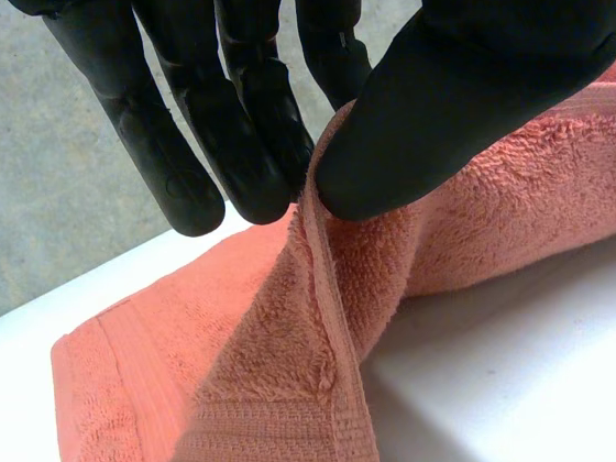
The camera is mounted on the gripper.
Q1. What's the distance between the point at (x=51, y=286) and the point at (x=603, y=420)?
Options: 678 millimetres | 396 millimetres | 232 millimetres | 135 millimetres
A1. 678 millimetres

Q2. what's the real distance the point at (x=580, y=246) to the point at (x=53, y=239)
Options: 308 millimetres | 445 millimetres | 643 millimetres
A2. 643 millimetres

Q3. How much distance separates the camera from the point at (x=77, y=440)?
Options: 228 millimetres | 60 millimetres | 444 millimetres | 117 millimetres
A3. 228 millimetres

